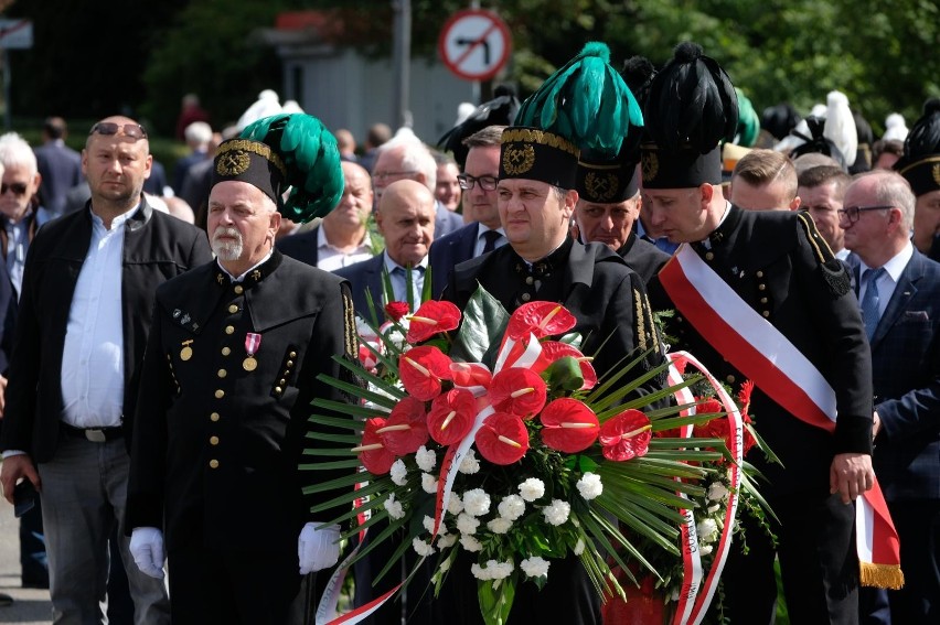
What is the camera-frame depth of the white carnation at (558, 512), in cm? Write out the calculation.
Edge pixels: (542, 511), (570, 511)
Actual span across the line of sight ≈ 8.0 cm
Span in pixels = 570 - 542 = 28 px
Focal length ≈ 3090 px
Depth = focal length · actual span / span in pixels = 3090 · 8.0 / 28 = 882.9 cm
